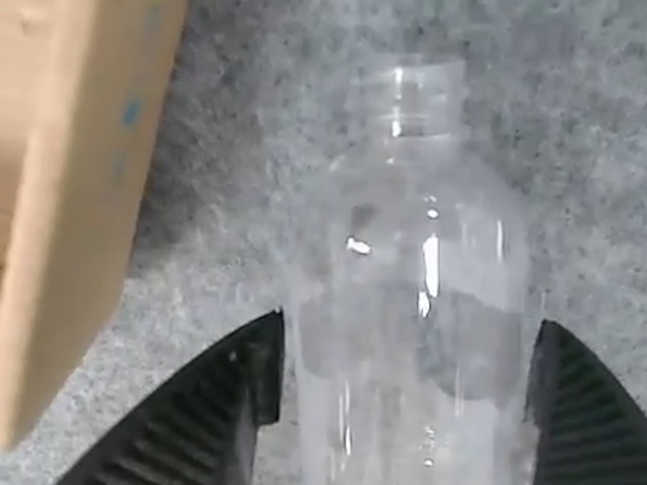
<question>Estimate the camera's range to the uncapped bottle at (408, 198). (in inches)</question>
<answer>Around 5.1 inches</answer>
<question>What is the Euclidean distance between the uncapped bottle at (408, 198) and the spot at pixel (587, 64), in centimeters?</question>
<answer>Around 4.4 centimeters</answer>
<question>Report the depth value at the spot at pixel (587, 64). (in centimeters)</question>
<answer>Around 13.2 centimeters</answer>
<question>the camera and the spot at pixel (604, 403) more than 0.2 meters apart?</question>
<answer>No</answer>
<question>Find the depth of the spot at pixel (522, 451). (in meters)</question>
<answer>Around 0.149 meters</answer>
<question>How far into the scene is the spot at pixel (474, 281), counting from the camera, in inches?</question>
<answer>Around 5.3 inches</answer>
